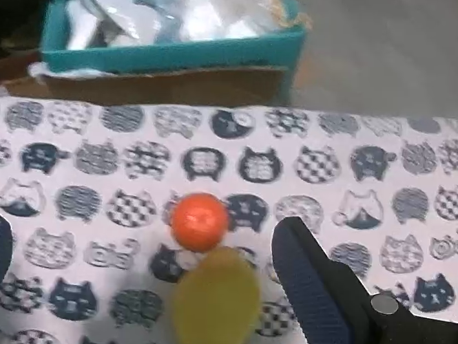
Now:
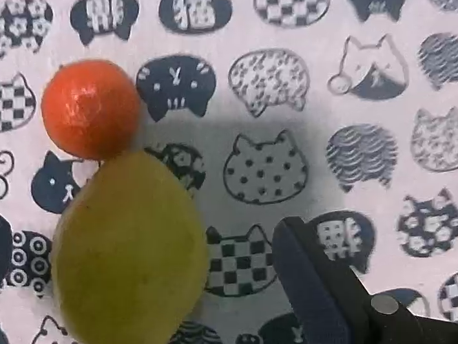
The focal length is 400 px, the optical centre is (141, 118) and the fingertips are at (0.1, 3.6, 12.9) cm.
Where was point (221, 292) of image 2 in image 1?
[261, 333]
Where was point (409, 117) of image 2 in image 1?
[381, 240]
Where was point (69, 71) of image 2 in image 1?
[190, 197]
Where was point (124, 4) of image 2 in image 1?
[218, 158]
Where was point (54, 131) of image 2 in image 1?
[177, 232]
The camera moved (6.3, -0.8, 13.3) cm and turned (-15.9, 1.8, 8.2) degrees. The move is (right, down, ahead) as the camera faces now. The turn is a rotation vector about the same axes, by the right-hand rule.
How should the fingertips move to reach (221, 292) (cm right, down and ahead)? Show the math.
In image 1: (261, 333)
Lens distortion: too large to triangulate
Depth by eye ≈ 16.9 cm
Right of the camera ≈ 3.7 cm
Down from the camera ≈ 8.0 cm
Offset = (right, down, depth) - fingertips = (3.7, 8.0, 16.9) - (0.1, 3.6, 12.9) = (3.6, 4.4, 4.0) cm
Between the fingers? no
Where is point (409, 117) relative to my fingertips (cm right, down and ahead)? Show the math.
In image 1: (381, 240)
Lens distortion: too large to triangulate
Depth by eye ≈ 18.0 cm
Right of the camera ≈ 14.4 cm
Down from the camera ≈ -0.1 cm
Offset = (right, down, depth) - fingertips = (14.4, -0.1, 18.0) - (0.1, 3.6, 12.9) = (14.3, -3.7, 5.1) cm
Between the fingers? no
